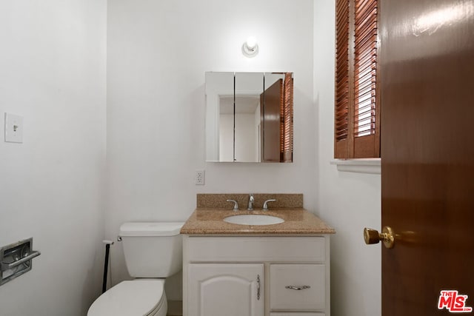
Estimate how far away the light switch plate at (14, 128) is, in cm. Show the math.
Opposite edges: (13, 114), (13, 142)
Physical span: about 12.6 cm
Span in pixels = 142 - 114 = 28 px
Focal length: about 250 px
Depth = focal length * physical span / span in pixels = 250 * 12.6 / 28 = 112.5 cm
